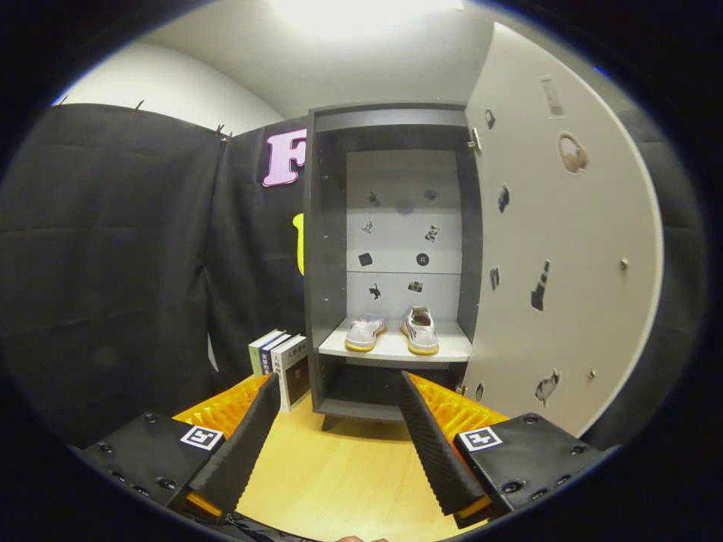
**Question:** Camera distance of the shoe cabinet at (329, 248) in mm? Tell me briefly.
**Answer:** I'd say 586 millimetres.

**Question:** I want to know how far the spot at pixel (242, 229) is from the camera. Answer in mm. Tell me briefly.
**Answer:** Maybe 920 millimetres.

**Question:** Tell me the distance from the camera to the spot at pixel (406, 437). Answer in mm. Tell me briefly.
**Answer:** The depth is 496 millimetres.

**Question:** At what distance from the camera does the spot at pixel (437, 220) appear in mm? Tell me briefly.
**Answer:** It's roughly 699 millimetres from the lens.

**Question:** what depth is the spot at pixel (309, 157) at
Answer in mm. Tell me briefly.
**Answer:** I'd say 448 millimetres.

**Question:** How far do you reckon the shoe cabinet at (329, 248) is from the spot at pixel (351, 205) in mm? Tell me briefly.
**Answer:** 244 millimetres or so.

**Question:** How far does the camera sit from the spot at pixel (351, 205) in mm? Tell me briefly.
**Answer:** Maybe 748 millimetres.

